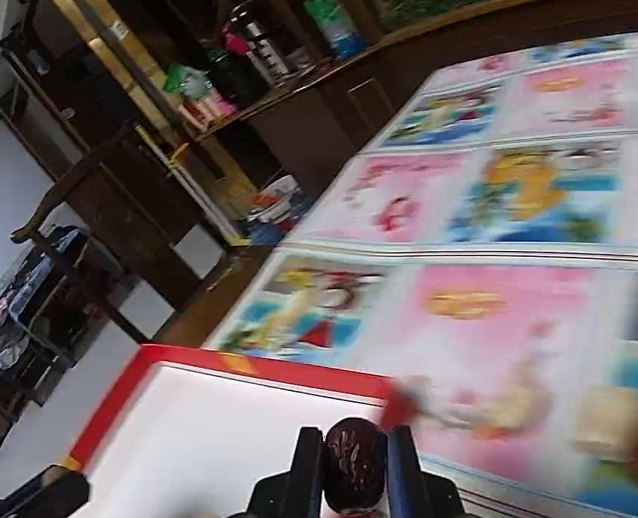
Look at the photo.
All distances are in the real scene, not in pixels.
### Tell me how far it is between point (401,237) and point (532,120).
Roughly 17.7 centimeters

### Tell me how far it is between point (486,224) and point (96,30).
Roughly 233.1 centimeters

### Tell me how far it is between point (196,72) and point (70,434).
Roughly 220.4 centimeters

